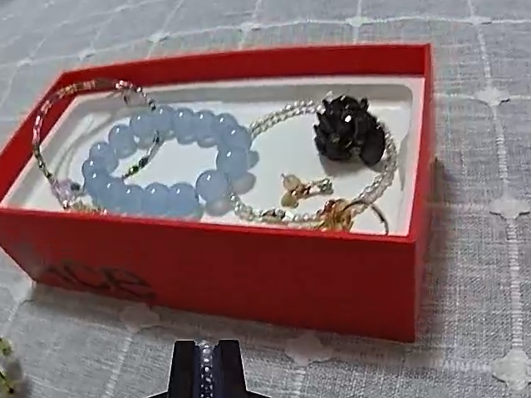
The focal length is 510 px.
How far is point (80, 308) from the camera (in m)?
0.222
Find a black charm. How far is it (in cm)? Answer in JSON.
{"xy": [343, 131], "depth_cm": 16.7}
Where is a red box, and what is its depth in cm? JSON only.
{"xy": [230, 267], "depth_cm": 16.1}
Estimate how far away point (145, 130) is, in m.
0.220
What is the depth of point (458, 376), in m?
0.146
